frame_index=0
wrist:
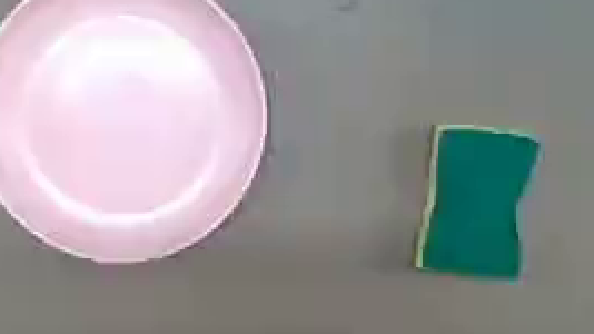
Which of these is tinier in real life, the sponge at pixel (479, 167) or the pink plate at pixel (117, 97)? The sponge
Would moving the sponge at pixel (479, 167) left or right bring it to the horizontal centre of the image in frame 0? Left
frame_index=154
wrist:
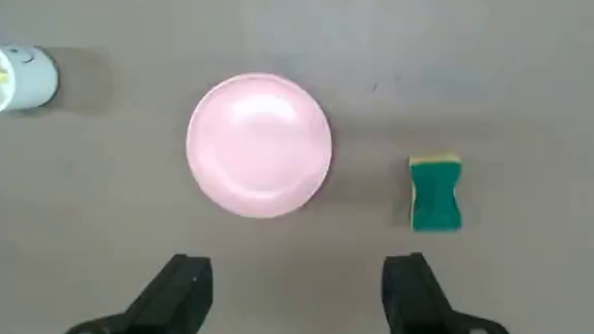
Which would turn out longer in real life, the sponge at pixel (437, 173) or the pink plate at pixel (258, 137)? The pink plate
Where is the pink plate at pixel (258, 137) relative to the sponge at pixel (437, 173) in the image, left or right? Left
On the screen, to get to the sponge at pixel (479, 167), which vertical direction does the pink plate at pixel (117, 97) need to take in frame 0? Down
